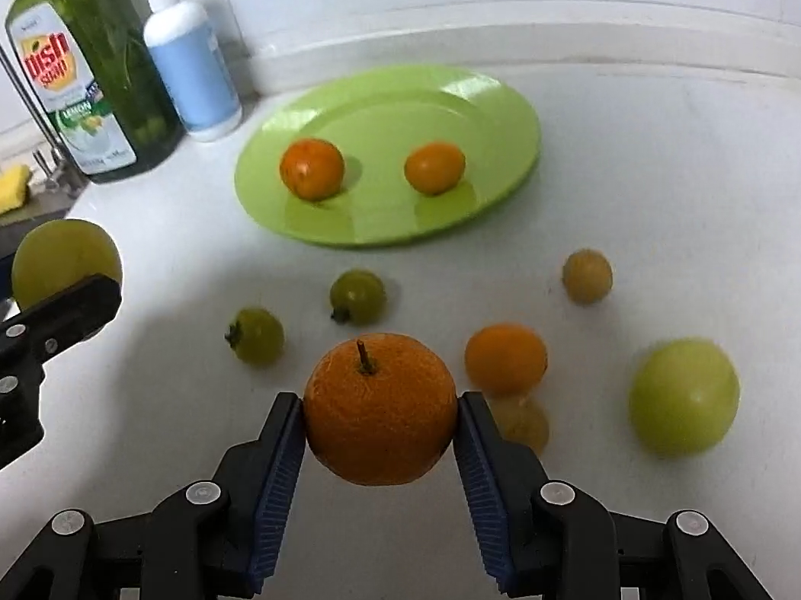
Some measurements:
Would the brown fruit located at 585,271 need a longer hook than the orange located at 378,394 to pull it in to the camera?
=> yes
Dragging both straight at the camera, does the brown fruit located at 585,271 reach it after the orange located at 378,394?
=> yes
If this photo were flipped top-to-bottom, would the orange located at 378,394 appear to the right or left of the brown fruit located at 585,271?
=> left
Viewed upside down, would the orange located at 378,394 look lower in the photo than the brown fruit located at 585,271?
=> no
A cursor meant for the orange located at 378,394 was placed on the brown fruit located at 585,271 by mistake. Which direction, as seen in this photo, corrects it: right or left?
=> left
